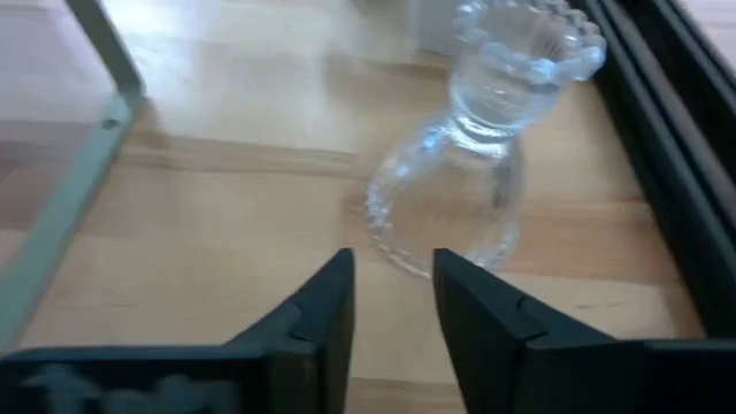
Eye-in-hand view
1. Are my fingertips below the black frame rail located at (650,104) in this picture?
yes
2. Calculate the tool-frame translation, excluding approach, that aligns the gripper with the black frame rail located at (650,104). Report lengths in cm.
right 14.2 and up 3.8
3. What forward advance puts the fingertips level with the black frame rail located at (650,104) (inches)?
4.4
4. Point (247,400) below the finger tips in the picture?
yes
